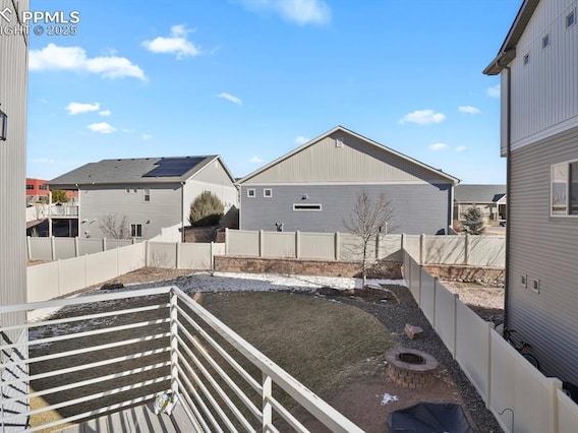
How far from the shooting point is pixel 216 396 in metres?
6.17

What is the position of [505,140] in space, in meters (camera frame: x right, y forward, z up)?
(5.61, 9.07, 1.97)

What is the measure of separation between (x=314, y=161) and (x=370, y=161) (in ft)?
9.76

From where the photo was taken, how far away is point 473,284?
13.9m

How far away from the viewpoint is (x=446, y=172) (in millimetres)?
17016

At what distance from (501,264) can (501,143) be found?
6891 mm

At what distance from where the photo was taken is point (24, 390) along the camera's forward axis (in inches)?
146

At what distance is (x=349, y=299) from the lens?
11.0 metres

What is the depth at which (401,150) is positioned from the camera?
58.0 ft

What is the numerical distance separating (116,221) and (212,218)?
611cm

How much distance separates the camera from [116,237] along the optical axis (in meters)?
21.5

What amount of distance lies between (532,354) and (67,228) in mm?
30705

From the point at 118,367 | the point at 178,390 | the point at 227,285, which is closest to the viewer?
the point at 178,390

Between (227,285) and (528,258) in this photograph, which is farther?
(227,285)

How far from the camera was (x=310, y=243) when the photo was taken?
15643 mm

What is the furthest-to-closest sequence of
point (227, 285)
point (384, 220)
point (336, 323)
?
point (384, 220) > point (227, 285) > point (336, 323)

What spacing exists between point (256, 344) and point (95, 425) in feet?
16.3

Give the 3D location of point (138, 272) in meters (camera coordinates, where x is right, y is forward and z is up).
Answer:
(-6.79, 15.22, -2.55)

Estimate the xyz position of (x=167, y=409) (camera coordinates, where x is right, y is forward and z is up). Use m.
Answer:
(-1.13, 3.12, -1.78)

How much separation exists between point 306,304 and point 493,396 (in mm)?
6107

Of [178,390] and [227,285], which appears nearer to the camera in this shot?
[178,390]

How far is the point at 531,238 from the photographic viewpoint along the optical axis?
7710mm

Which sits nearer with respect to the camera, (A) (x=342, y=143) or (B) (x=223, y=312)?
(B) (x=223, y=312)
